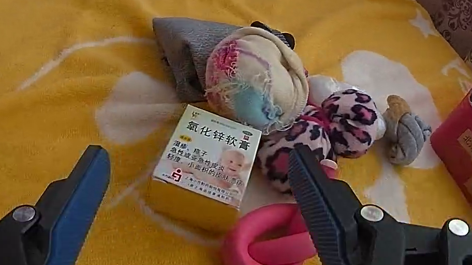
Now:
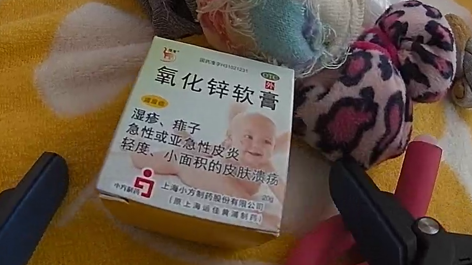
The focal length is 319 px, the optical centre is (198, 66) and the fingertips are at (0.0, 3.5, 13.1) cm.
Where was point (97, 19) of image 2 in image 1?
[139, 84]
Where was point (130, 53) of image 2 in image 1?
[160, 109]
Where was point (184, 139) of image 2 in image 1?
[198, 158]
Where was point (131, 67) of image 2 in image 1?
[161, 118]
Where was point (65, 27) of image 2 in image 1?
[118, 86]
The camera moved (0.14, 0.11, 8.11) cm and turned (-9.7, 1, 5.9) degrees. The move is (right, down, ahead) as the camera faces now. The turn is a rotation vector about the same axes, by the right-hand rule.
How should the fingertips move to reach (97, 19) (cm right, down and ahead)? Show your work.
Same point in image 1: (139, 84)
Lens distortion: too large to triangulate
Estimated depth ~ 14.7 cm
Right of the camera ~ -4.9 cm
Down from the camera ~ -2.3 cm
From the fingertips = (right, down, depth) - fingertips = (-4.9, -2.3, 14.7) - (0.0, 3.5, 13.1) = (-4.9, -5.8, 1.6) cm
Between the fingers? no
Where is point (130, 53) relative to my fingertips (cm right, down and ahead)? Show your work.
Same point in image 1: (160, 109)
Lens distortion: small
Without the rotation = (160, 109) rotated by (9.7, -1, -5.9) degrees = (157, 59)
Disparity in x = 157 - 130 = 27 px
Pixels from centre = 157 - 198 = -41 px
Depth = (focal length * move right - pixels from centre * move ahead) / disparity = (319 * 0.14 - (-41) * 8.11) / 27 = (44.66 - (-332.51)) / 27 = 377.17 / 27 = 14.0 cm
Right of the camera = (x - centre x) * depth / focal length = (130 - 198) * 14.0 / 319 = -3.0 cm
Down from the camera = (y - centre y) * depth / focal length = (53 - 66) * 14.0 / 319 = -0.6 cm
From the fingertips = (right, down, depth) - fingertips = (-3.0, -0.6, 14.0) - (0.0, 3.5, 13.1) = (-3.0, -4.1, 0.9) cm
Between the fingers? no
